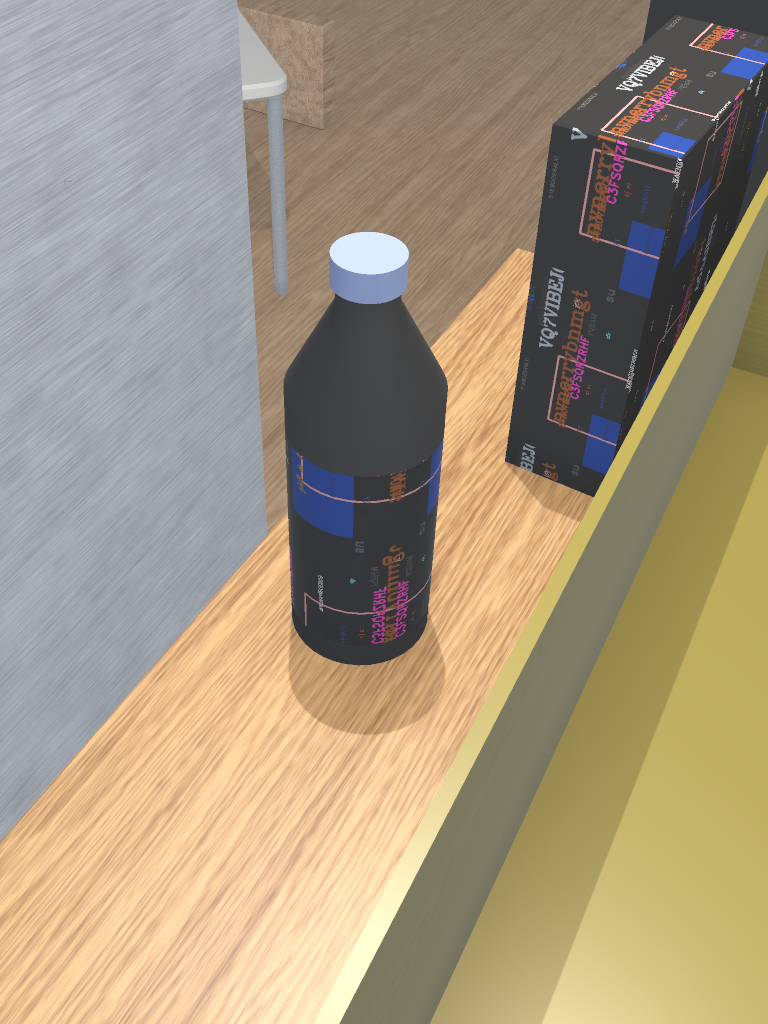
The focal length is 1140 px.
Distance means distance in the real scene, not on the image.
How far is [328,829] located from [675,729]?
167 mm

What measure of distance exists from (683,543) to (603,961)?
242 millimetres

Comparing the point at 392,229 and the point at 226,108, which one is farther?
the point at 392,229

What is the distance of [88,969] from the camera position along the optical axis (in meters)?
0.440

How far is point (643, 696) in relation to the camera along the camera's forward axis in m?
0.538

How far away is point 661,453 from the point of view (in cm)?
50.0

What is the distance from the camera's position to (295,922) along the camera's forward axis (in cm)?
45.6

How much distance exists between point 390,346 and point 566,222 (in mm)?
151

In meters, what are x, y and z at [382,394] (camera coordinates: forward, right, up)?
(0.445, -0.001, 0.046)

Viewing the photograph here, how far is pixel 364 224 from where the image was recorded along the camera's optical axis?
2.618 m

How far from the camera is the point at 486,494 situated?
2.096 ft

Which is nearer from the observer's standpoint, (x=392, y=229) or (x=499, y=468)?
(x=499, y=468)

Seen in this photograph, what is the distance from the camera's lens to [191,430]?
989mm

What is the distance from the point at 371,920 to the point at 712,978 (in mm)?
224

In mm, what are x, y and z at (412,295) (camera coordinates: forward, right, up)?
(2416, 60, 460)

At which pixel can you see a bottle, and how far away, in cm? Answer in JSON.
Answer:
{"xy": [363, 461], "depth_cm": 45.8}

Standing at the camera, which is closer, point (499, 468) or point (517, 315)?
point (499, 468)

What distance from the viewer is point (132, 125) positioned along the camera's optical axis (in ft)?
2.529
